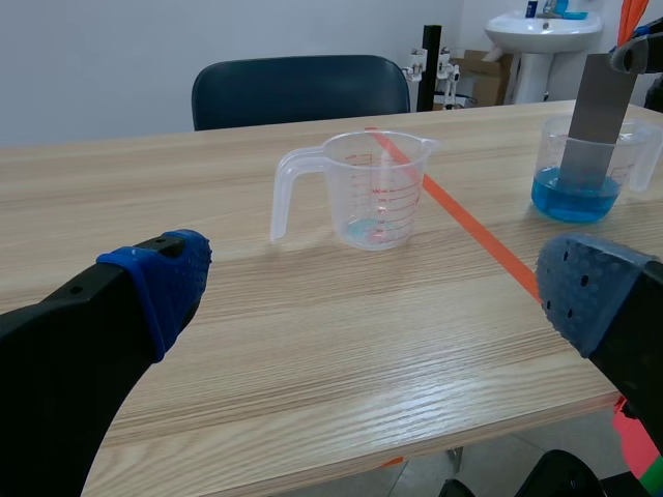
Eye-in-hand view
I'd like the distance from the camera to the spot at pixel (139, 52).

124.6 cm

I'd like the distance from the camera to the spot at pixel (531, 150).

57.9 cm

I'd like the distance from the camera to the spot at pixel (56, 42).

115.5 cm

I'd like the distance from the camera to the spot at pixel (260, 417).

22.9 cm

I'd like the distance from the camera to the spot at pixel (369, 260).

35.6 cm

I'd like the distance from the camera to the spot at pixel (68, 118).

127.2 cm

